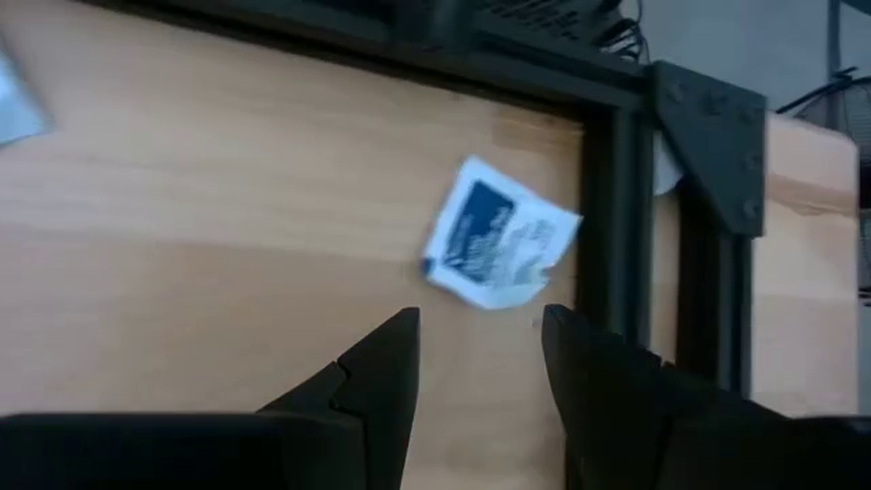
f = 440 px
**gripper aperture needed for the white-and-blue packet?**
About 4.7 centimeters, judging by the image.

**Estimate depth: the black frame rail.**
16.1 centimeters.

